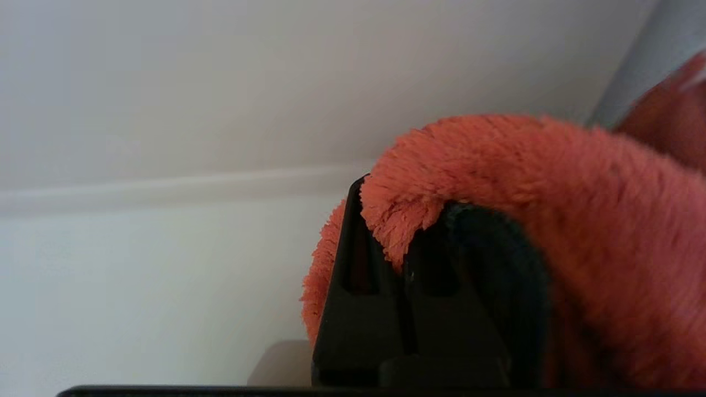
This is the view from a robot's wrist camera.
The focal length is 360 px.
**Is the surface at <177, 191> less than 300 mm from the camera? Answer yes or no.**
yes

**How far is it from the surface at <174, 38> over to the surface at <423, 51>, in mm? Digits only.**
89

**What's the camera's distance to the surface at <492, 32>, in mm? Digits only.**
127

**The surface at <401, 77> is how far from the camera, in mm? Digits only.**
139

**Estimate the camera's range to the surface at <450, 74>. Measure in mm. Digits only.**
139

**Is the camera closer to the surface at <174, 38> than to the surface at <54, 145>? Answer yes or no.**
yes

**the camera and the surface at <423, 51> less than 250 mm apart? Answer yes or no.**
yes

